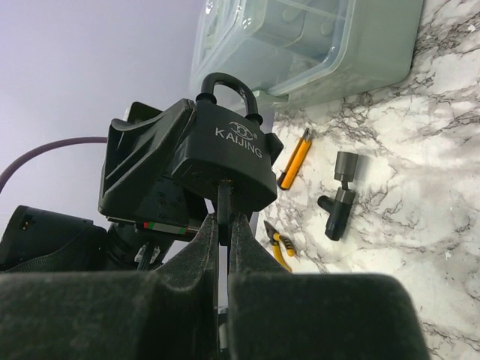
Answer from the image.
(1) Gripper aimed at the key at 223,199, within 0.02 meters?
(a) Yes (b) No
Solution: (a)
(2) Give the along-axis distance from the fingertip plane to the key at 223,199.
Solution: 0.3 inches
